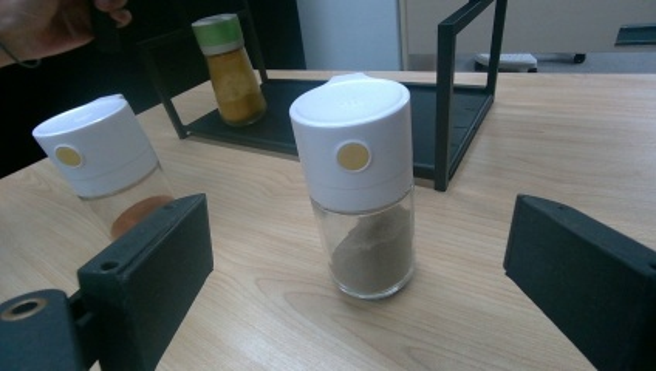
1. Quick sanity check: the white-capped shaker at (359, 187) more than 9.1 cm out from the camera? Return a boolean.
true
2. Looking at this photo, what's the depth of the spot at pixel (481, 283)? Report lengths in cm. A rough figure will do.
around 22 cm
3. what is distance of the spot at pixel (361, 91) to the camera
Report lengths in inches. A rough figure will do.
around 7 in
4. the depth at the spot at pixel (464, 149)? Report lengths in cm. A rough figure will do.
around 34 cm
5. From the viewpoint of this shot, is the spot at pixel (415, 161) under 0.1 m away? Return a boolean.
false
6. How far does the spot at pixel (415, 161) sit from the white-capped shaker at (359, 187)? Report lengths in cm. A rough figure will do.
around 19 cm
